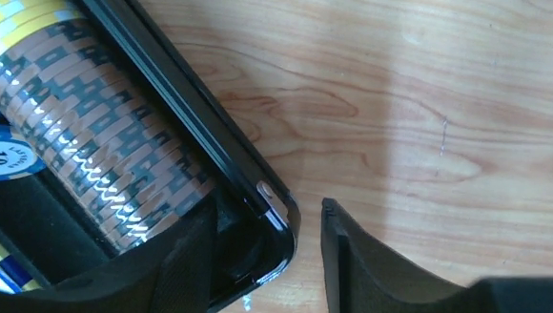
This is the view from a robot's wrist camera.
Operator: I'd like the distance from the camera to the point at x=450, y=109. (in cm)
Robot: approximately 14.7 cm
Operator: I'd like the distance from the camera to the point at x=169, y=89. (in cm)
Robot: approximately 12.2 cm
Operator: I'd like the distance from the camera to the point at x=46, y=213. (in cm)
Robot: approximately 17.1 cm
